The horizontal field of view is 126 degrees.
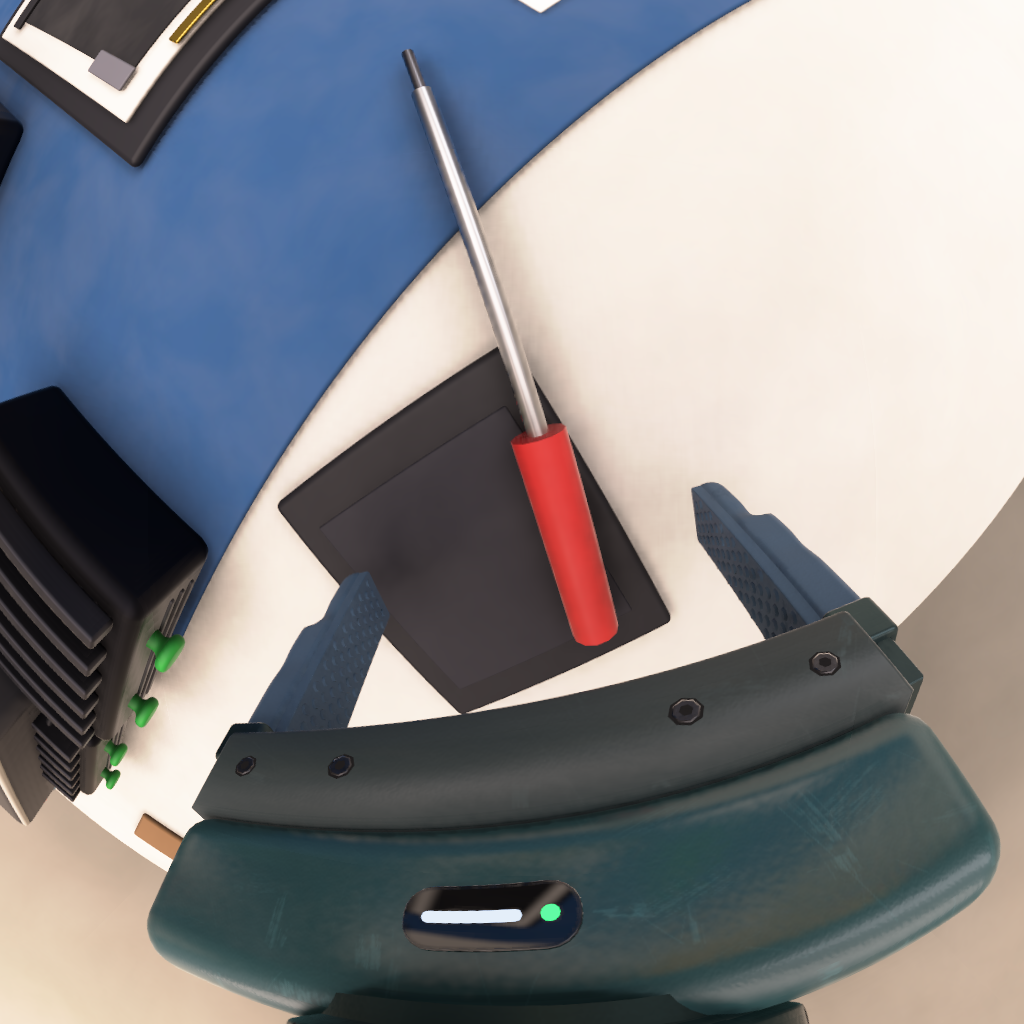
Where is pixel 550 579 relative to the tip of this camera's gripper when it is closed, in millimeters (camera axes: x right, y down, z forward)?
(8, 11, 22)

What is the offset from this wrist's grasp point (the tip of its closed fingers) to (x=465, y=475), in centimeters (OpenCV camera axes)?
(-2.2, -2.7, 0.6)

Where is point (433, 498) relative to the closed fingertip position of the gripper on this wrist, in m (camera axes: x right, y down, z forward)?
(-0.034, -0.020, 0.009)

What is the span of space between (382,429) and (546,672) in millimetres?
122

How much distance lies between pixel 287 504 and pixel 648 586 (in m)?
0.145

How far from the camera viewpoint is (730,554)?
11.3cm

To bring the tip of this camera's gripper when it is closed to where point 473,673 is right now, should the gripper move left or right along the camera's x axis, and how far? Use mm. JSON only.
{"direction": "left", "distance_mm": 23}

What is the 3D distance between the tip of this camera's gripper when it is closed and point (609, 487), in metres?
0.040

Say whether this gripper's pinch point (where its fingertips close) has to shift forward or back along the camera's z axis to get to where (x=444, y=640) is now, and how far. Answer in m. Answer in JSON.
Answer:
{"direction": "forward", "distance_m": 0.035}

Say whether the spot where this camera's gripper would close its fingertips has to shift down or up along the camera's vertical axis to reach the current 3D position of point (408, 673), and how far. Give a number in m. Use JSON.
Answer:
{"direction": "down", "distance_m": 0.061}

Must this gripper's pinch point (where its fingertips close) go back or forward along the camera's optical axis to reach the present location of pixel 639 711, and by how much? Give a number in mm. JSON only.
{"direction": "back", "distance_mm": 96}

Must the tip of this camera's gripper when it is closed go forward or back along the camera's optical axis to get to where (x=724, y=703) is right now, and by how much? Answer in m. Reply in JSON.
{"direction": "back", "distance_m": 0.100}

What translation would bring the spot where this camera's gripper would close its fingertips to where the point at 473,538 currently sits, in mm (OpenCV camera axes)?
(-20, -5, 15)

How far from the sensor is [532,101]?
4.27 inches

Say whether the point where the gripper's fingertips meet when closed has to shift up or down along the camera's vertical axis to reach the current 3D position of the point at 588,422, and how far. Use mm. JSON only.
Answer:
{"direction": "up", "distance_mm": 46}

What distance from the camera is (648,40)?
95 mm

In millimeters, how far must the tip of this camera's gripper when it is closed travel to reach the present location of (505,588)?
29

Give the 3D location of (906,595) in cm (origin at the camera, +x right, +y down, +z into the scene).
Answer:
(21.5, 4.6, 18.6)

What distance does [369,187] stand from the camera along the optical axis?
0.397 feet

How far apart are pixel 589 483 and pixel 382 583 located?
88 millimetres
